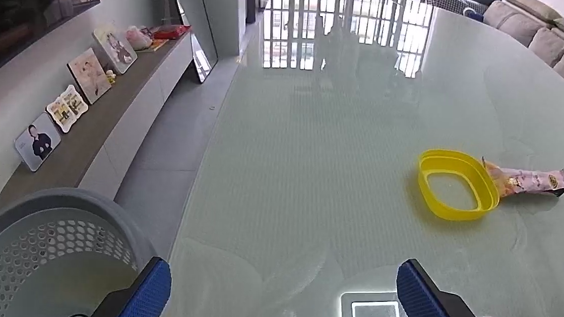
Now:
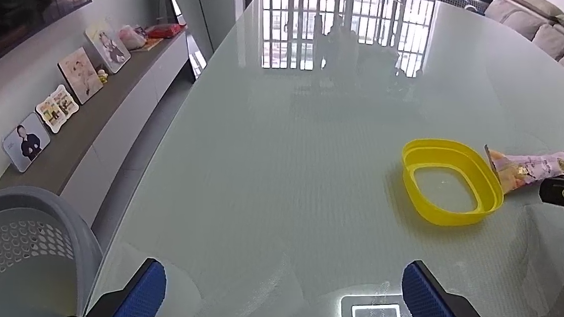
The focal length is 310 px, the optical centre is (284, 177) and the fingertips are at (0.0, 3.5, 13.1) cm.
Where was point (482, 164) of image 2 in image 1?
[483, 172]
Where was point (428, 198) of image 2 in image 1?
[437, 197]
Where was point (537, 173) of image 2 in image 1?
[526, 185]
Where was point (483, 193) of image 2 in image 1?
[482, 195]
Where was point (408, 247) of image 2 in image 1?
[417, 237]
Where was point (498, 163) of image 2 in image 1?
[492, 173]
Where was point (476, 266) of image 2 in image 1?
[477, 257]
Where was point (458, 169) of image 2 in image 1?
[463, 175]
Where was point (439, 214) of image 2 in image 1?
[446, 211]
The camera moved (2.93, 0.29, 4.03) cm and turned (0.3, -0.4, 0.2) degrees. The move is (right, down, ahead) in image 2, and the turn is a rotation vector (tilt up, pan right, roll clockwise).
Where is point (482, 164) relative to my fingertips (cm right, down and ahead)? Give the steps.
Match in image 1: (483, 172)
Lens distortion: too large to triangulate
Depth ≈ 19.3 cm
Right of the camera ≈ 14.5 cm
Down from the camera ≈ -1.0 cm
From the fingertips = (right, down, depth) - fingertips = (14.5, -1.0, 19.3) - (0.0, 3.5, 13.1) = (14.5, -4.5, 6.2) cm
If I closed now, would that point be between the fingertips? no
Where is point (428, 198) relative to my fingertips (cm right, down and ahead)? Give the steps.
Match in image 1: (437, 197)
Lens distortion: too large to triangulate
Depth ≈ 19.2 cm
Right of the camera ≈ 9.7 cm
Down from the camera ≈ 1.4 cm
From the fingertips = (right, down, depth) - fingertips = (9.7, 1.4, 19.2) - (0.0, 3.5, 13.1) = (9.7, -2.1, 6.1) cm
If I closed now, would that point be between the fingertips? no
